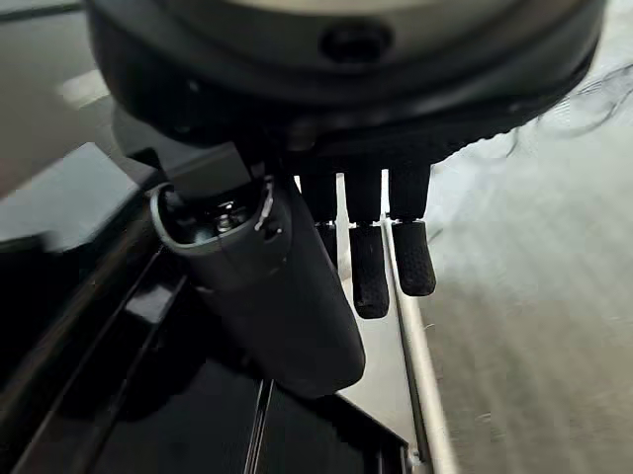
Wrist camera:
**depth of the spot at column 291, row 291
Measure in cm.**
Roughly 7.0 cm.

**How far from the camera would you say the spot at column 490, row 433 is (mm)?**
Around 523 mm.

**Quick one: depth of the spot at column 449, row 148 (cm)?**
The camera is 8.1 cm from the spot at column 449, row 148.

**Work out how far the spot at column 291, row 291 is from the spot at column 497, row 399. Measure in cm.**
It's about 64.8 cm.

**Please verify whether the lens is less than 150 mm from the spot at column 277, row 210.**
Yes.

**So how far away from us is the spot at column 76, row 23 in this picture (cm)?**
About 19.9 cm from the camera.

